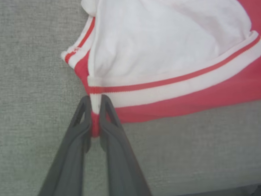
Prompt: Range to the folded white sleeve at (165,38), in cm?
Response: Around 14.1 cm.

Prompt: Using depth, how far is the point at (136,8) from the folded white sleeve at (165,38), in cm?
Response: Around 3.4 cm.

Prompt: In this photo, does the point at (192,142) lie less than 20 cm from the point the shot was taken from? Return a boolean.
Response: True

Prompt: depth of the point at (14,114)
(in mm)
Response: Around 123 mm.

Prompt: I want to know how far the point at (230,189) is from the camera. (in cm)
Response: Around 17.2 cm.

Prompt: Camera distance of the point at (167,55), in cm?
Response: Around 14.4 cm.

